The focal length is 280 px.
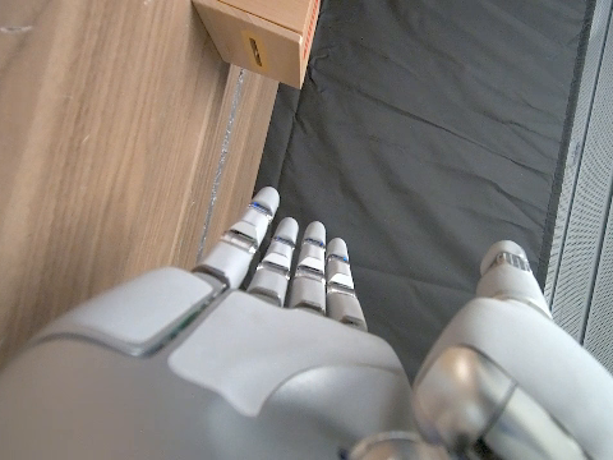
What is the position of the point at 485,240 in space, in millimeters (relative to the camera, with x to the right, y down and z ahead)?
(497, 27, 723)

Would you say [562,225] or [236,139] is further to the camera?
[562,225]

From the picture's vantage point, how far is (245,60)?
0.31 m

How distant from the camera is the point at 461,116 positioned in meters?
0.73

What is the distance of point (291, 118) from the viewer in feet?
2.26

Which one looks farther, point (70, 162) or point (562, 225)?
point (562, 225)

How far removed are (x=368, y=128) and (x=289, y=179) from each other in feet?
0.76

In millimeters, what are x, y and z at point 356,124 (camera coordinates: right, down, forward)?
(129, -241, 702)

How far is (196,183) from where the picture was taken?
1.120 ft

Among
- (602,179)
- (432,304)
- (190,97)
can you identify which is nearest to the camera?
(190,97)

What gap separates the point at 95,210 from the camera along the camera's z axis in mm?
198

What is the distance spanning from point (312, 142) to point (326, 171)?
0.07 metres

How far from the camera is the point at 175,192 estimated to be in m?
0.30

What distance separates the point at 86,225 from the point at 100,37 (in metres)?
0.10

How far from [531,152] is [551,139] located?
8.1 cm

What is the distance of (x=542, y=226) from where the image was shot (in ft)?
2.44

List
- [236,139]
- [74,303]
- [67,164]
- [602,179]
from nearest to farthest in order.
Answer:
[67,164]
[74,303]
[236,139]
[602,179]

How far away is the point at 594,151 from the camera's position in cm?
133.5

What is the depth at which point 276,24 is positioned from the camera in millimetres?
247

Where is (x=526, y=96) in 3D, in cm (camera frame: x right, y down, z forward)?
(64.1, -35.9, 75.8)

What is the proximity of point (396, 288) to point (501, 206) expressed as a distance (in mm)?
375

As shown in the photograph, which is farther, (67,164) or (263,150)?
(263,150)

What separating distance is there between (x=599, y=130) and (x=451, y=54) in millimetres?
1310
